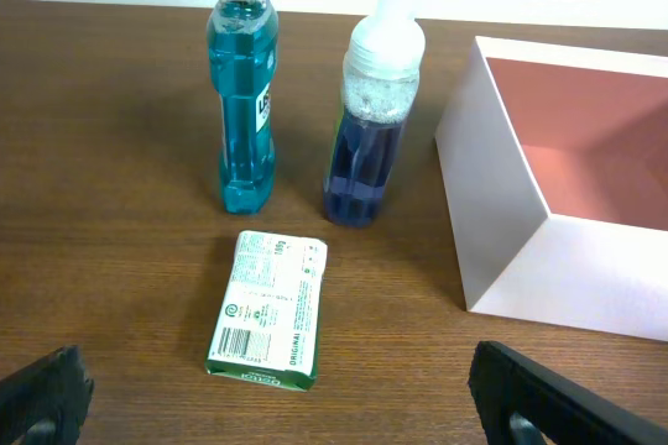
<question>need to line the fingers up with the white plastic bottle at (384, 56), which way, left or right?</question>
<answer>My answer: right.</answer>
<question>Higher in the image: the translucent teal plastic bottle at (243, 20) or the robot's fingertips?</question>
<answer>The translucent teal plastic bottle at (243, 20) is higher in the image.</answer>
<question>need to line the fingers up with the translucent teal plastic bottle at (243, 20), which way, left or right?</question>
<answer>My answer: left.</answer>
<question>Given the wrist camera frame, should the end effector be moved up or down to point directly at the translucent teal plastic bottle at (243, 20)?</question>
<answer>Go up.</answer>
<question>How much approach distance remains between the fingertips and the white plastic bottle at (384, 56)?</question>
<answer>It's 6.2 inches.</answer>
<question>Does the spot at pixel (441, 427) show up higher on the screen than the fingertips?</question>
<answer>No.</answer>
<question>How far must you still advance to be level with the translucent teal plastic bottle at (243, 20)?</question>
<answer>6.2 inches in the pointing direction.</answer>
